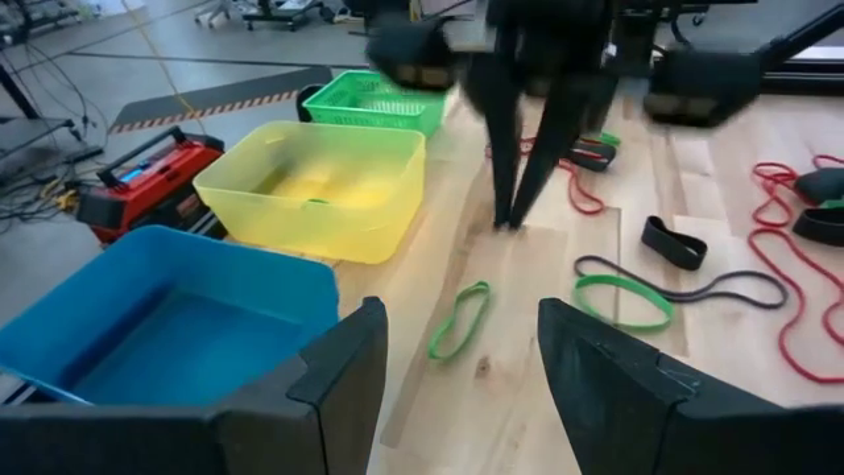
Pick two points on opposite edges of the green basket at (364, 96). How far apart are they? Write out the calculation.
Real size: about 15.6 cm
Edges: (317, 93), (442, 110)
Size in the image = sqrt((442 - 317)^2 + (110 - 93)^2) = 126 px
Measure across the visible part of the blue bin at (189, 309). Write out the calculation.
Real size: about 19.9 cm
Edges: (20, 316), (336, 316)
Size in the image = 336 - 20 = 316 px
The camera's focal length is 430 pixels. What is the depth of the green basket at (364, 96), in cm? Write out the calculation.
Distance from the camera = focal length * real size / size in the image = 430 * 15.6 / 126 = 53.2 cm
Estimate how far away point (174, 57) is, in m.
3.737
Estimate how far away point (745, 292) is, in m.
0.311
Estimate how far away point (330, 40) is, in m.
3.681
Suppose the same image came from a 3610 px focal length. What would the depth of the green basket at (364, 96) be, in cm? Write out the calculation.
Distance from the camera = focal length * real size / size in the image = 3610 * 15.6 / 126 = 447.0 cm
